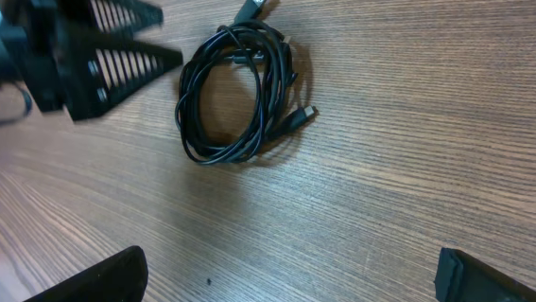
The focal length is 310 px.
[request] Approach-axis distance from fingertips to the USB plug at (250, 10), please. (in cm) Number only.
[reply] 22.1
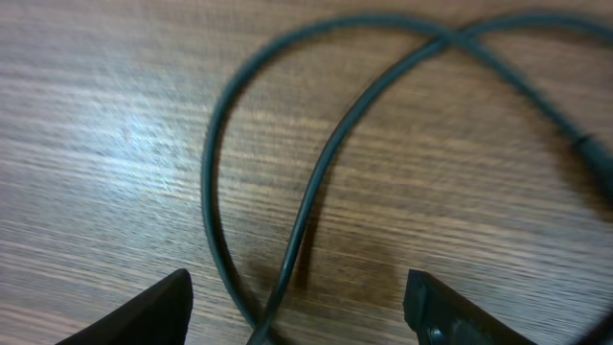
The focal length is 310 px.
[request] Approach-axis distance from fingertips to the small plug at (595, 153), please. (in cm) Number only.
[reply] 2.3
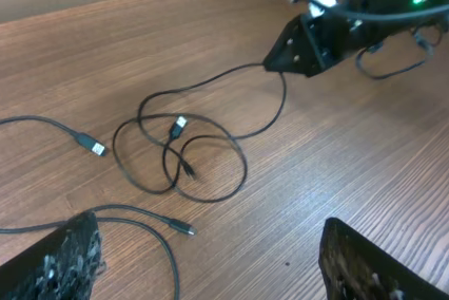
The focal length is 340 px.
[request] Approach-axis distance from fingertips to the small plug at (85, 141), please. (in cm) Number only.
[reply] 28.6
